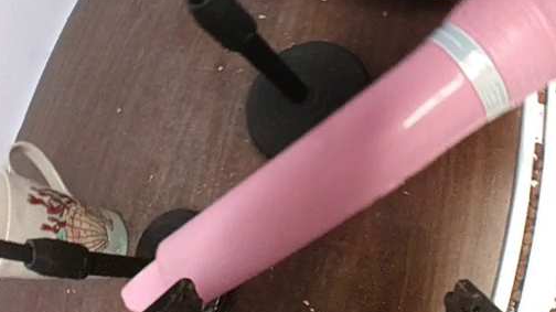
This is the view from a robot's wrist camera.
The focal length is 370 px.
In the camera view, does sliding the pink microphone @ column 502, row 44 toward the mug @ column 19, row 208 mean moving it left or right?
left
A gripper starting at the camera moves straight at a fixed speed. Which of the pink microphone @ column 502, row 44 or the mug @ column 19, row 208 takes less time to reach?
the pink microphone
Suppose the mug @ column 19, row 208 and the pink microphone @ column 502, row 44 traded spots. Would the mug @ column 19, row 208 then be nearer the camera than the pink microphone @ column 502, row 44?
yes
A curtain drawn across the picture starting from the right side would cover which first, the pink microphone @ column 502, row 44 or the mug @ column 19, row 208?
the pink microphone
